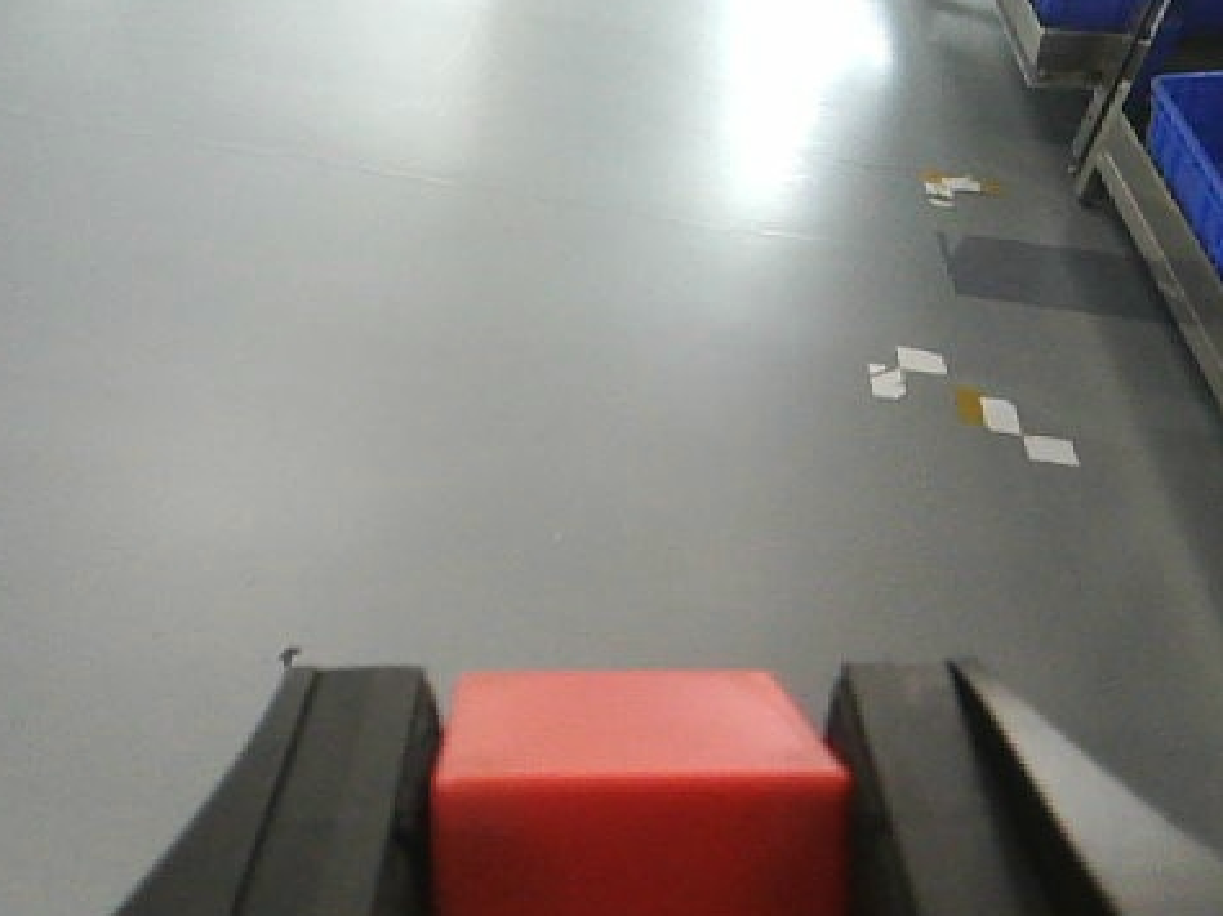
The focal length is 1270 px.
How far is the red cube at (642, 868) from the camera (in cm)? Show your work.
True size ≈ 3.3 cm
Edges: (434, 868), (845, 868)
Size in the image = 845 - 434 = 411 px
Depth = focal length × true size / size in the image = 1270 × 3.3 / 411 = 10.2 cm
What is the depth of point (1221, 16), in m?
2.11
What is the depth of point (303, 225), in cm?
183.1
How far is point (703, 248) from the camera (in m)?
1.95
